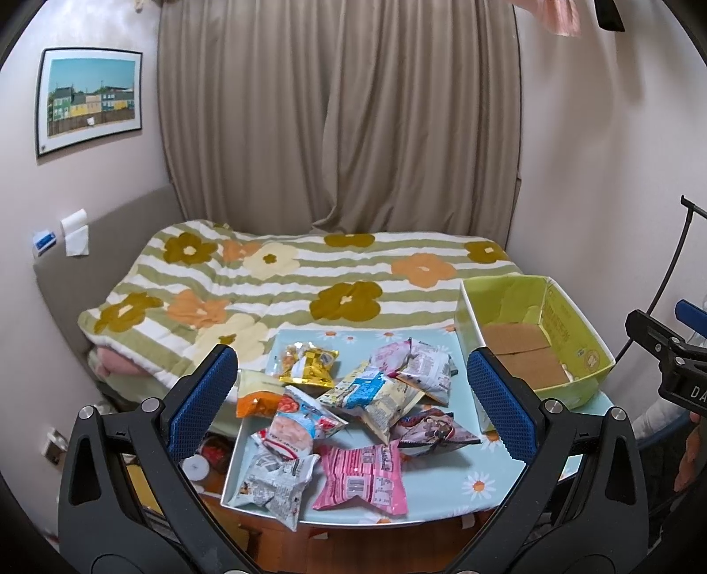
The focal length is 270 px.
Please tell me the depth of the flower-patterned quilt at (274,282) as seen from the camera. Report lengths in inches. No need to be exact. 45 inches from the camera.
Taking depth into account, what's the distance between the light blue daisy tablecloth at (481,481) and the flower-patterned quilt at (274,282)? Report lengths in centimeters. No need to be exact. Straight line: 104 centimeters.
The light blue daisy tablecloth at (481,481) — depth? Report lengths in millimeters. Roughly 286 millimeters.
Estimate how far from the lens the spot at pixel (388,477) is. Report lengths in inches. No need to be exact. About 11 inches.
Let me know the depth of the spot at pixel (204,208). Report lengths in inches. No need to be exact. Maybe 62 inches.
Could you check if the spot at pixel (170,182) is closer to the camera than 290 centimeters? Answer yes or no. Yes.
